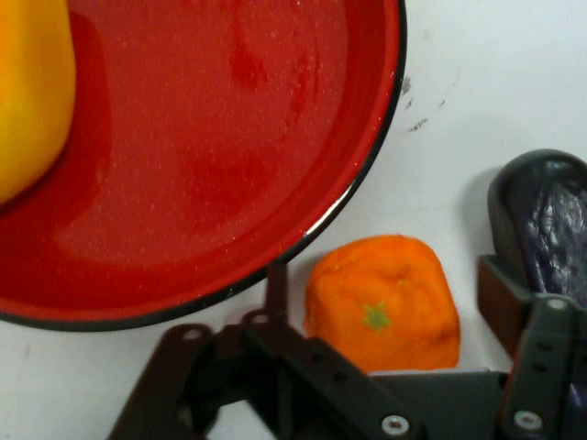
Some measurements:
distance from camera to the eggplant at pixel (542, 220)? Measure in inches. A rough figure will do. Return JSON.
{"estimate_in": 7}
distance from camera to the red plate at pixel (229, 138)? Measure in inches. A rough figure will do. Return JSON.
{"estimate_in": 10}
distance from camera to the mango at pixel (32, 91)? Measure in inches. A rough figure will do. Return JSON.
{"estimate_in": 9}
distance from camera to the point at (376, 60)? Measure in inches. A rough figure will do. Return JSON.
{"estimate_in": 9}
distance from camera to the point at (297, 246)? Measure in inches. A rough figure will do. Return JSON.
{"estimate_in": 8}
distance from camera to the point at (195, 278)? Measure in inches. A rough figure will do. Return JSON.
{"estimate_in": 9}
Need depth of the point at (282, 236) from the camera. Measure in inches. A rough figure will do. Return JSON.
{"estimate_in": 8}
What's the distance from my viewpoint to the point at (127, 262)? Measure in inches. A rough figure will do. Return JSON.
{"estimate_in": 9}
